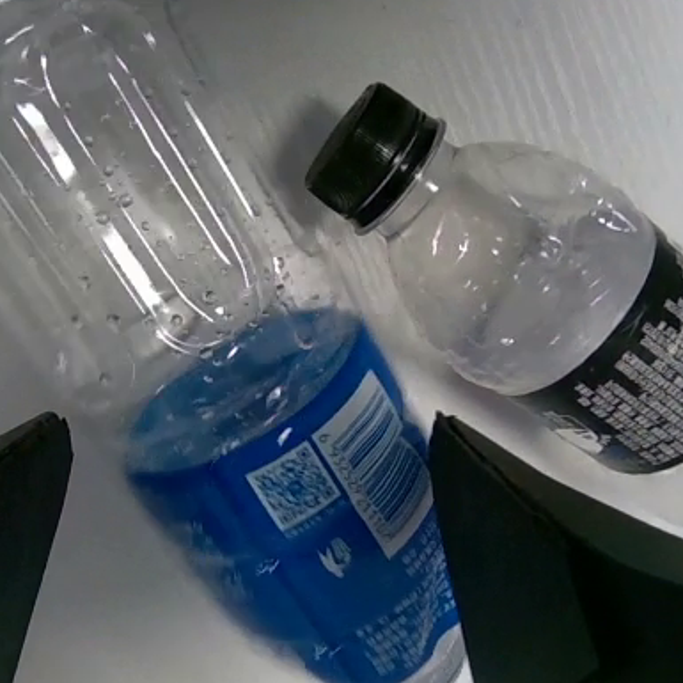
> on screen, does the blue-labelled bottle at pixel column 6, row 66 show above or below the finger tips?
The blue-labelled bottle at pixel column 6, row 66 appears above the finger tips in the photo.
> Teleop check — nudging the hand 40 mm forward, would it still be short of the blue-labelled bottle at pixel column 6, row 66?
Yes.
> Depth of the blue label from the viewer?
The blue label sits about 136 mm away.
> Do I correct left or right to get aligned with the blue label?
Pretty sure it's right.
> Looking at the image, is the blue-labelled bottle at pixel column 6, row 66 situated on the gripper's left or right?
Left for the blue-labelled bottle at pixel column 6, row 66.
